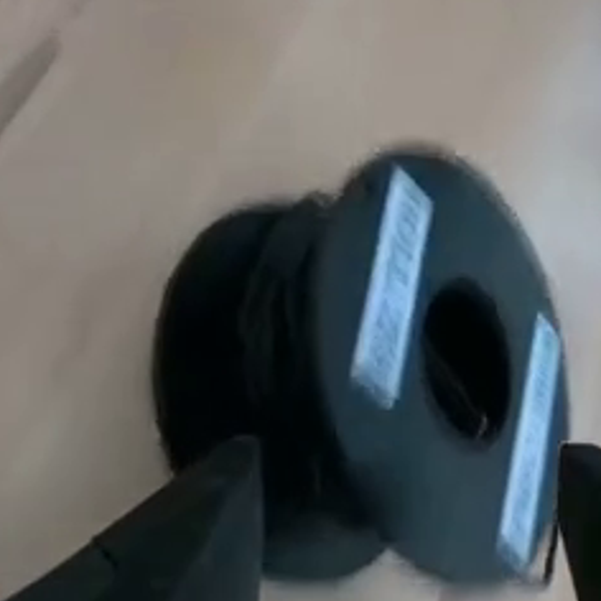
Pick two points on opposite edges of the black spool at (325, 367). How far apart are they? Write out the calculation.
Physical size ≈ 6.9 cm
Opposite edges: (154, 367), (561, 367)
Apparent size = 561 − 154 = 407 px
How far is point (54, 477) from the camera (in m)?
0.107
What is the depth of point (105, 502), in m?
0.112
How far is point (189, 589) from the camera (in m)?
0.070
